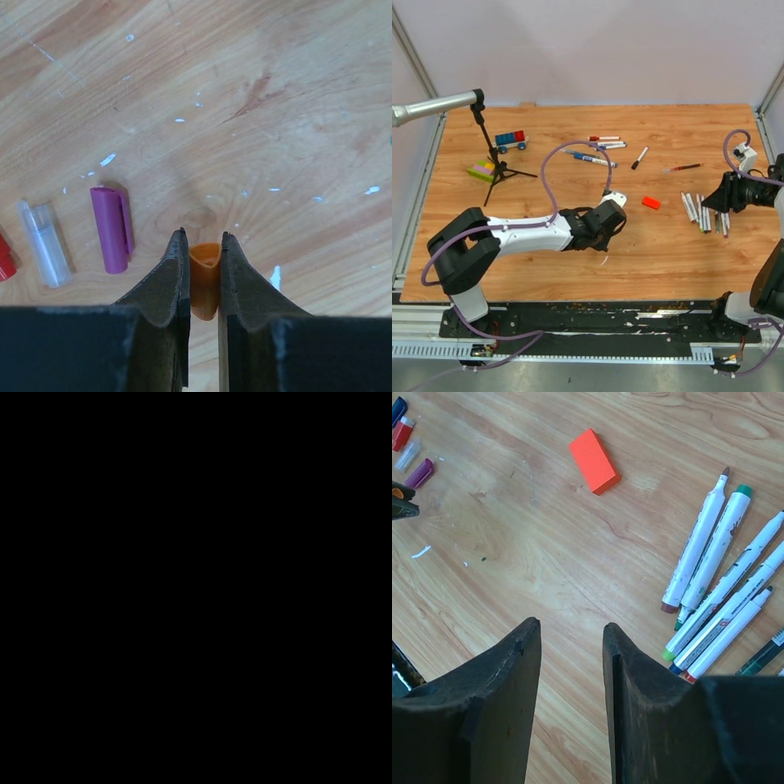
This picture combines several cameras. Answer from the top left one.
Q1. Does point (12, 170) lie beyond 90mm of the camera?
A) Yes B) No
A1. A

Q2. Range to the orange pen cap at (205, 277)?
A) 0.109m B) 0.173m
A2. A

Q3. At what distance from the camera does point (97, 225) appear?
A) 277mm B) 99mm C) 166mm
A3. C

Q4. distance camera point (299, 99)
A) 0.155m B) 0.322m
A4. A

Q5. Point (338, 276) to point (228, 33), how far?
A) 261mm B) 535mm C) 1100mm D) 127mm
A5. D

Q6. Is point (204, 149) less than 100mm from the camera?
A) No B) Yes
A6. A

